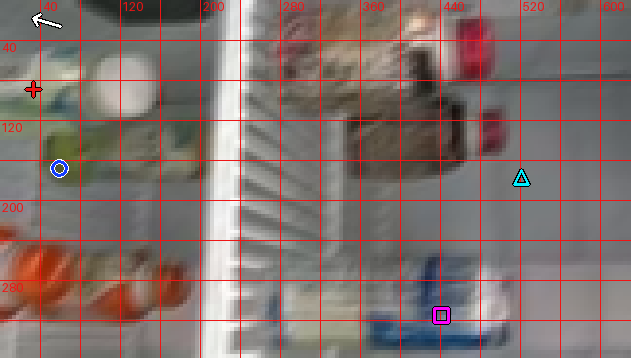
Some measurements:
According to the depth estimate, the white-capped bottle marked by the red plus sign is 45 cm from the camera.
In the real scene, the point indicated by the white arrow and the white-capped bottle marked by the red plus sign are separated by 17 cm, point to point.
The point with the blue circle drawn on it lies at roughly 62 cm from the camera.
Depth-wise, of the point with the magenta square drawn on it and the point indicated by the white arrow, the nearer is the point with the magenta square drawn on it.
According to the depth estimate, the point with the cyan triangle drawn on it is 64 cm from the camera.
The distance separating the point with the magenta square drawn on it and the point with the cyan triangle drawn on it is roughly 34 cm.
